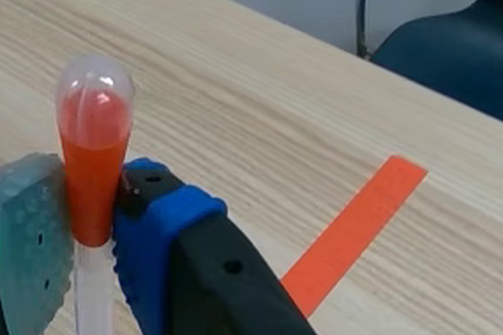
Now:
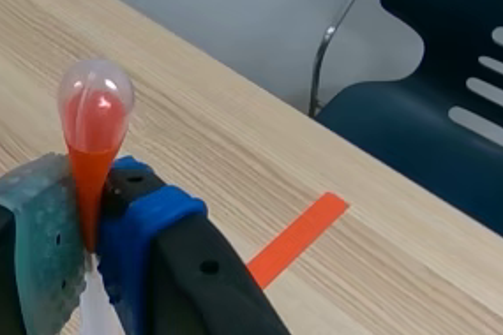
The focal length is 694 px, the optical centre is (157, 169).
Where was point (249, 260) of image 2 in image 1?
[287, 266]
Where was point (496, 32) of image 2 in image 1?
out of view
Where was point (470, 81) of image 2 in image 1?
out of view
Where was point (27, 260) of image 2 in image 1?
on the gripper
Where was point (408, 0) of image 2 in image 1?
out of view
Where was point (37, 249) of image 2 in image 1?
on the gripper
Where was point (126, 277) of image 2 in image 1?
on the gripper
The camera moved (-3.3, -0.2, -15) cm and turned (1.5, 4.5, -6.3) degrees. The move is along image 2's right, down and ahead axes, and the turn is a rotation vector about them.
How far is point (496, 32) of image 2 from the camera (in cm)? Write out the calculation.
Same point in image 1: out of view, so can't triangulate
Estimated depth ≈ 97.1 cm
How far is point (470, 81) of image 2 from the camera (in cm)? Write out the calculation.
Same point in image 1: out of view, so can't triangulate
Estimated depth ≈ 105.4 cm
